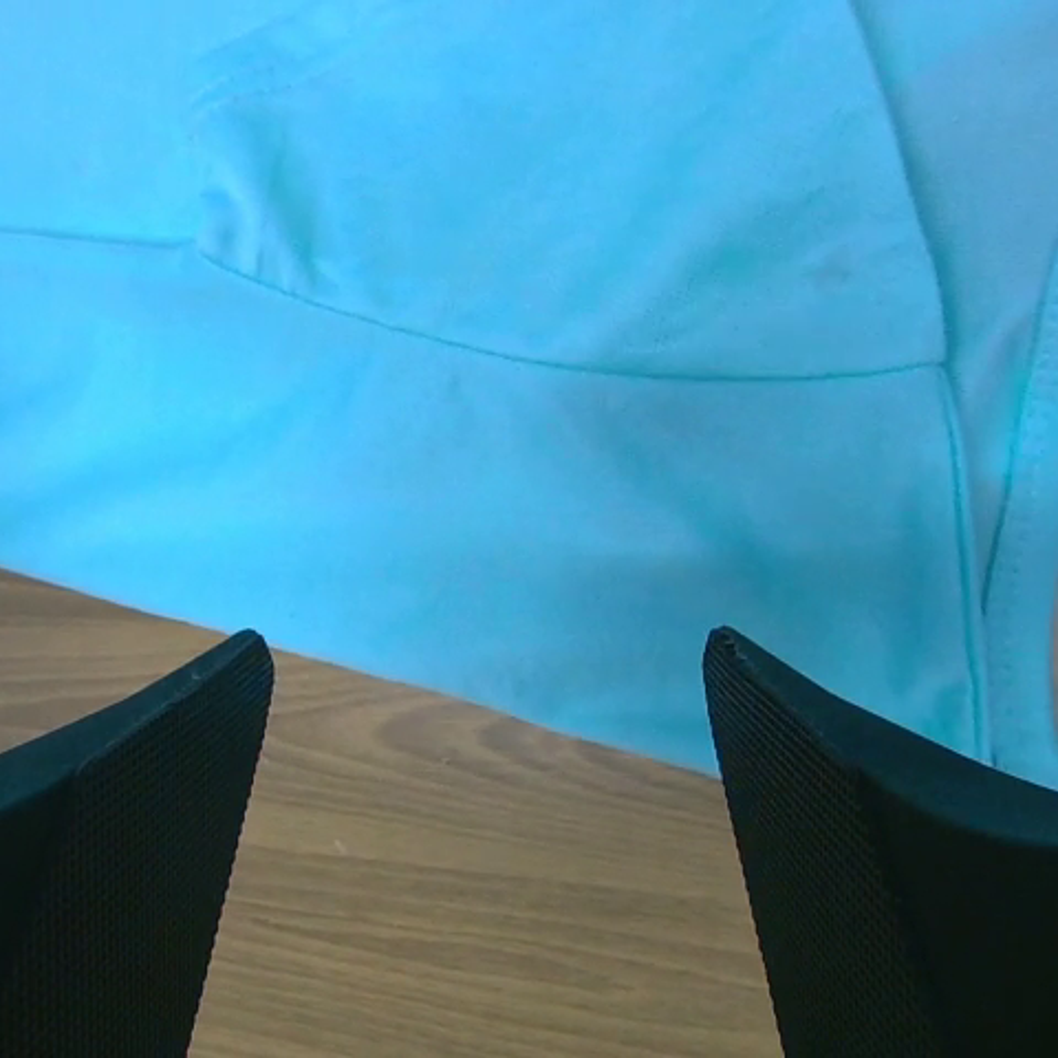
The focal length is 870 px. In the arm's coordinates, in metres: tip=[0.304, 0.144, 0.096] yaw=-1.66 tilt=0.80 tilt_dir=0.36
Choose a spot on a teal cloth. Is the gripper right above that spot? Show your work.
Teal cloth: at (499, 347)
Where the gripper would land: (620, 561)
Offset right in the image ≈ -0.032 m
Offset up in the image ≈ 0.054 m
Image right, in the arm's axes = (cos(yaw), sin(yaw)) = (cos(-1.66), sin(-1.66)) = (-0.089, -0.996)
Image up, in the arm's axes = (-sin(yaw), cos(yaw)) = (0.996, -0.089)
Move = offset right * image right + offset up * image up = -0.032 * (-0.089, -0.996) + 0.054 * (0.996, -0.089) = (0.057, 0.027) m
New position = tip + move = (0.304, 0.144) + (0.057, 0.027) = (0.361, 0.171) m
Length of the move = sqrt(0.057^2 + 0.027^2) = 0.063 m
Lined up (within 0.02 m)? 0.063 >= 0.02, so no
